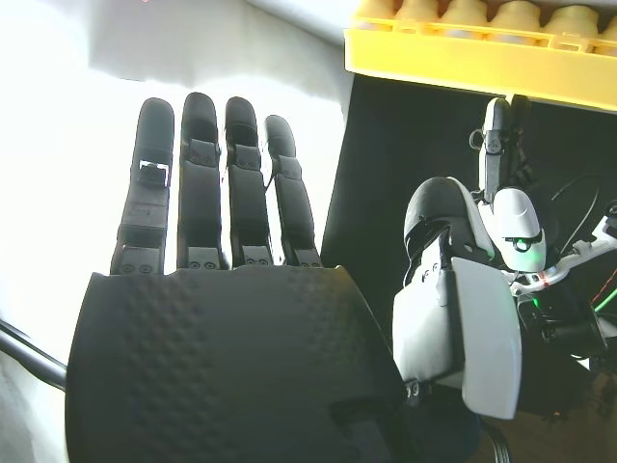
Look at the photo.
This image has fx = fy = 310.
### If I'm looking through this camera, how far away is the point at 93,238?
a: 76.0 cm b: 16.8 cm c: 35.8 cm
c

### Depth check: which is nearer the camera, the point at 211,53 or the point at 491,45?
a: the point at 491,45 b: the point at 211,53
a

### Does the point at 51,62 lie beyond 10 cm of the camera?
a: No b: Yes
b

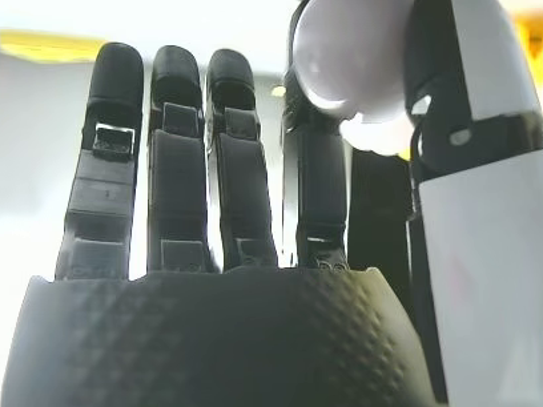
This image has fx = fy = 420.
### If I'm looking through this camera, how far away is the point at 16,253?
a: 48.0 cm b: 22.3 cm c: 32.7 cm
c

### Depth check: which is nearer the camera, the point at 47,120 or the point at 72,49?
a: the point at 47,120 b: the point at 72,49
b

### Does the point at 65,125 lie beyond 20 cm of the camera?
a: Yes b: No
a

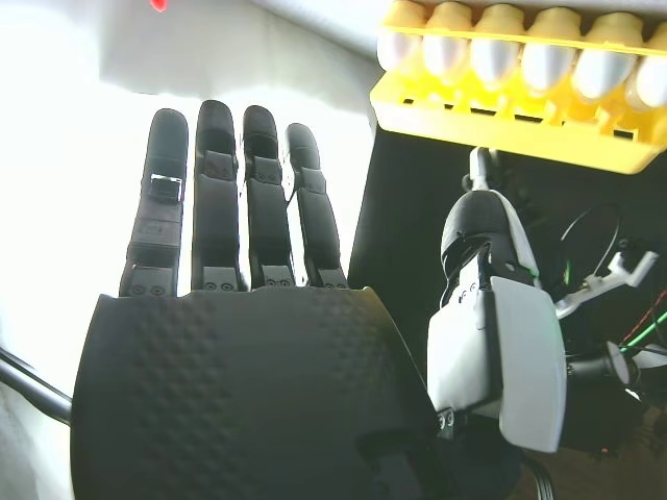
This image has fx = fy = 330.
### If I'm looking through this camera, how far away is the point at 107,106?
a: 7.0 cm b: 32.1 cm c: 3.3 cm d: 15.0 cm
b

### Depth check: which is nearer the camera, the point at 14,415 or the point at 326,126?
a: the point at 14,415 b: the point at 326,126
a

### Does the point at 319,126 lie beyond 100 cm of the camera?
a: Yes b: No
b

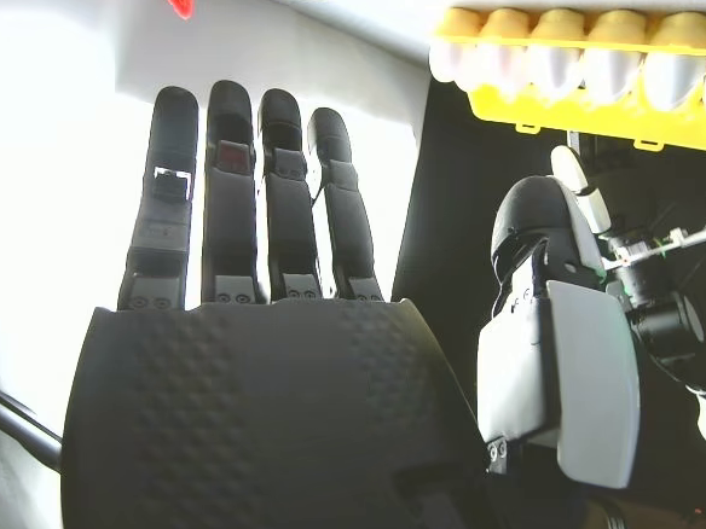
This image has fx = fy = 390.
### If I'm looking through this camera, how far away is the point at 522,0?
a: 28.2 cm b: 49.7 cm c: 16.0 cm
a

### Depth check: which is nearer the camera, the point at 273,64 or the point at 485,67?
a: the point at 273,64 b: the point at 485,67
b

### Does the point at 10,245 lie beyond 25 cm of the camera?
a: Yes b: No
a

